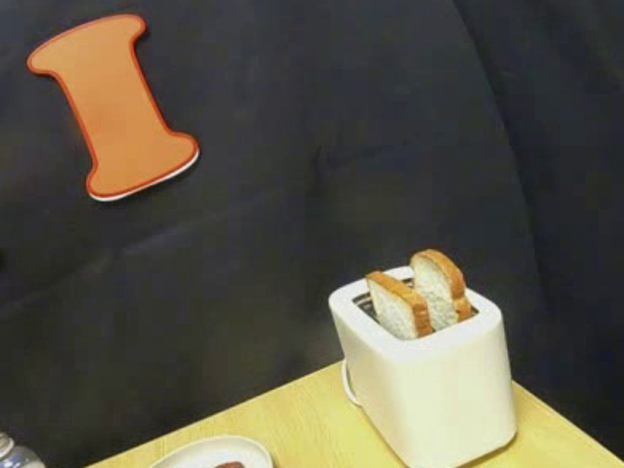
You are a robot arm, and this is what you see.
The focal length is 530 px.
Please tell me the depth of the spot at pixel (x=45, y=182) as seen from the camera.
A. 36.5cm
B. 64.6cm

B. 64.6cm

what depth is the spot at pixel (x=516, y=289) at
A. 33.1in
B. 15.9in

A. 33.1in

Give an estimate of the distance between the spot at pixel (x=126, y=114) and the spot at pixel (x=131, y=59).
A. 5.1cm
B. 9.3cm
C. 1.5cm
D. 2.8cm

B. 9.3cm

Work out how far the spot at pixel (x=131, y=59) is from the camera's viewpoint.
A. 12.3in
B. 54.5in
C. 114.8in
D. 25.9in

D. 25.9in

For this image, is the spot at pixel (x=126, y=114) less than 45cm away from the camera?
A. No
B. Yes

A. No

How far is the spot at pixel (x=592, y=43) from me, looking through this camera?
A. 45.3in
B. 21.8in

B. 21.8in

